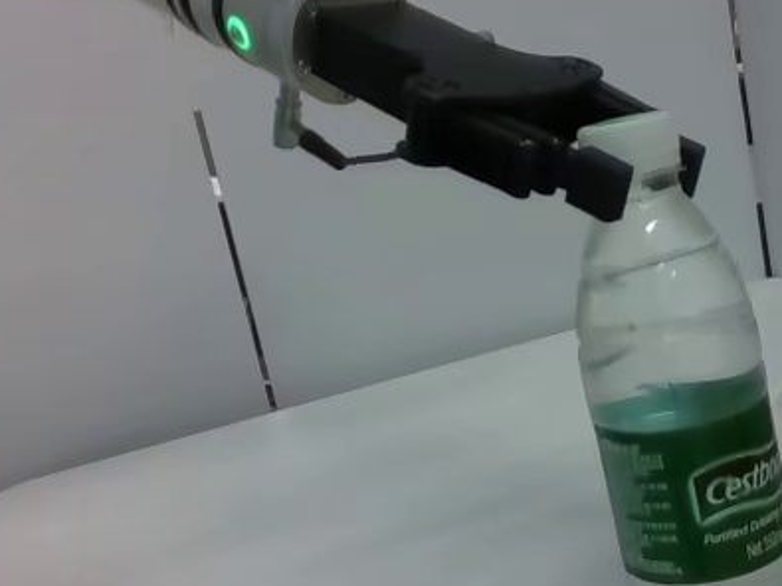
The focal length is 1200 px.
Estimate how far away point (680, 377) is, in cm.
38.4
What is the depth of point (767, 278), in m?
0.966
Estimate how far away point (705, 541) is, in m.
0.394
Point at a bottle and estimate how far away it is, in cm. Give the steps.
Pixel: (668, 327)
Edge pixels: (591, 411), (764, 376)
Size in pixels = √((764 − 591)² + (411 − 376)²) = 177 px
True size ≈ 5.8 cm
Depth = focal length × true size / size in pixels = 1200 × 5.8 / 177 = 39.3 cm
